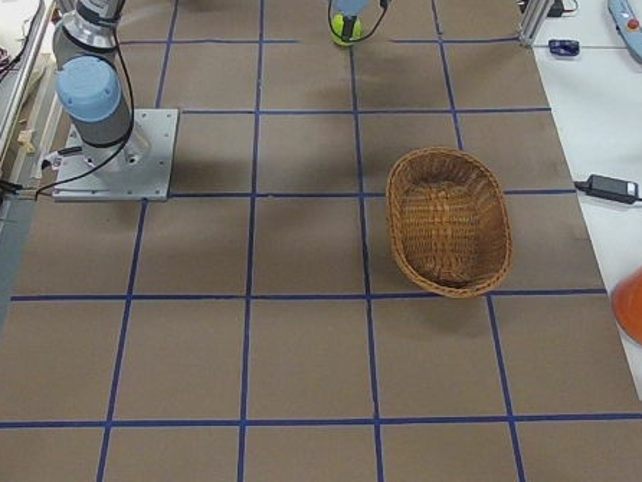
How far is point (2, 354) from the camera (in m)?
1.006
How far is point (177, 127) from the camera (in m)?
1.270
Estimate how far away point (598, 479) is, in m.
0.894
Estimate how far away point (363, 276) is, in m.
1.085
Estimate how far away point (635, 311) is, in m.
1.034
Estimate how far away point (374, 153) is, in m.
1.236
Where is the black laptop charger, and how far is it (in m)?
(622, 190), 1.247 m
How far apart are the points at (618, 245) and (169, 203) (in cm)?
101.2
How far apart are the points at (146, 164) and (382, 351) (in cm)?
66.1
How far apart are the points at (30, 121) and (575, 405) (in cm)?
229.1
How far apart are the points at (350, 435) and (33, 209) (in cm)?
82.4
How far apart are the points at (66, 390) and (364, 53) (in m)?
1.047
